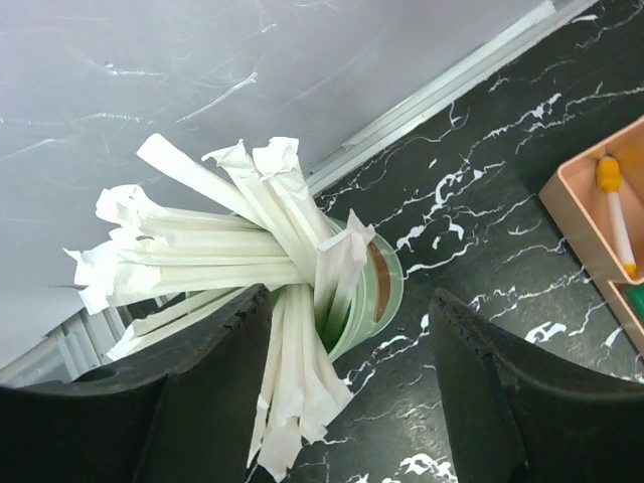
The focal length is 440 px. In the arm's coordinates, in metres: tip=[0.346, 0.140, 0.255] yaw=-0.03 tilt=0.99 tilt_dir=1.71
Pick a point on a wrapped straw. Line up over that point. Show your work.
Wrapped straw: pixel (207, 243)
Spot straight below the gripper: (420, 289)
Error right in the picture ≈ -0.082 m
Error up in the picture ≈ 0.025 m
Picture right, in the arm's axes = (cos(yaw), sin(yaw)) = (cos(-0.03), sin(-0.03)) = (1.000, -0.030)
Picture up, in the arm's axes = (-sin(yaw), cos(yaw)) = (0.030, 1.000)
Move = error right * picture right + error up * picture up = -0.082 * (1.000, -0.030) + 0.025 * (0.030, 1.000) = (-0.081, 0.027) m
Target = tip + move = (0.346, 0.140) + (-0.081, 0.027) = (0.265, 0.167) m
Distance to move = sqrt((-0.081)^2 + 0.027^2) = 0.085 m
Already lined up (within 0.02 m)? 0.085 >= 0.02, so no
